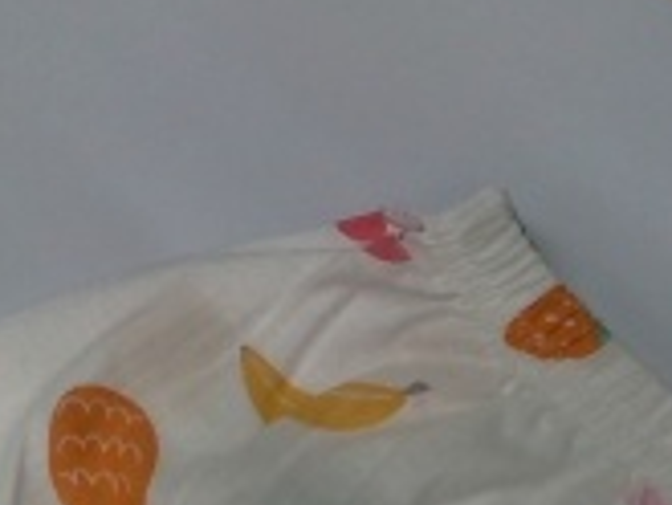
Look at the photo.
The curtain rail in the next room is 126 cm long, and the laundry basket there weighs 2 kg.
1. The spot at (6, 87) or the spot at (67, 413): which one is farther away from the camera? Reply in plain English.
The more distant is the spot at (6, 87).
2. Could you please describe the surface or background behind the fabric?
A plain, pale grey surface
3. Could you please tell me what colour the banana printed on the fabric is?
Yellow
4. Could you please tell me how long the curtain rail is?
126 cm
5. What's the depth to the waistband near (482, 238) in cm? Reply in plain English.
20.5 cm or so.
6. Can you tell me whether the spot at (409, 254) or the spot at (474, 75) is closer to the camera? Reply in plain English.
That would be the spot at (409, 254).
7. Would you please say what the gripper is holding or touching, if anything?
Nothing visible; no gripper is in view
